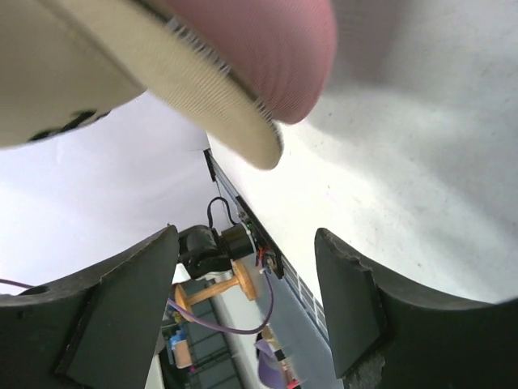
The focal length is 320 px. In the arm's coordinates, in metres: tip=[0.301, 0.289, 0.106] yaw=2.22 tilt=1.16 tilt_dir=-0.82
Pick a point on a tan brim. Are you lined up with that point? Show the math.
Tan brim: pixel (159, 60)
Where the gripper would land if lowered vertically: (406, 173)
Gap right in the image ≈ -0.032 m
Gap up in the image ≈ 0.074 m
Image right, in the arm's axes = (cos(yaw), sin(yaw)) = (cos(2.22), sin(2.22)) = (-0.605, 0.797)
Image up, in the arm's axes = (-sin(yaw), cos(yaw)) = (-0.797, -0.605)
Move = gap right × image right + gap up × image up = -0.032 × (-0.605, 0.797) + 0.074 × (-0.797, -0.605) = (-0.040, -0.070) m
New position = tip + move = (0.301, 0.289) + (-0.040, -0.070) = (0.261, 0.219) m
Length of the move = √((-0.040)² + (-0.070)²) = 0.081 m
Lined up (within 0.02 m)? 0.081 ≥ 0.02, so no
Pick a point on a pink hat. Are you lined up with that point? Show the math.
Pink hat: pixel (278, 42)
Where the gripper would land if lowered vertically: (406, 173)
Gap right in the image ≈ -0.025 m
Gap up in the image ≈ 0.074 m
Image right, in the arm's axes = (cos(yaw), sin(yaw)) = (cos(2.22), sin(2.22)) = (-0.605, 0.797)
Image up, in the arm's axes = (-sin(yaw), cos(yaw)) = (-0.797, -0.605)
Move = gap right × image right + gap up × image up = -0.025 × (-0.605, 0.797) + 0.074 × (-0.797, -0.605) = (-0.044, -0.065) m
New position = tip + move = (0.301, 0.289) + (-0.044, -0.065) = (0.257, 0.224) m
Length of the move = √((-0.044)² + (-0.065)²) = 0.078 m
Lined up (within 0.02 m)? 0.078 ≥ 0.02, so no
